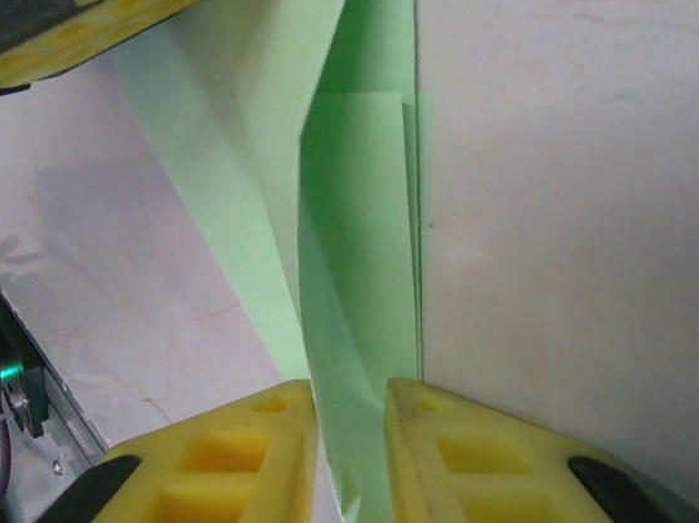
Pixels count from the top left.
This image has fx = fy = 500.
Q: How much does the wrist need to advance for the fingertips to be even with the paper located at (357,240)? Tell me briefly.
A: About 0.008 m, forward only.
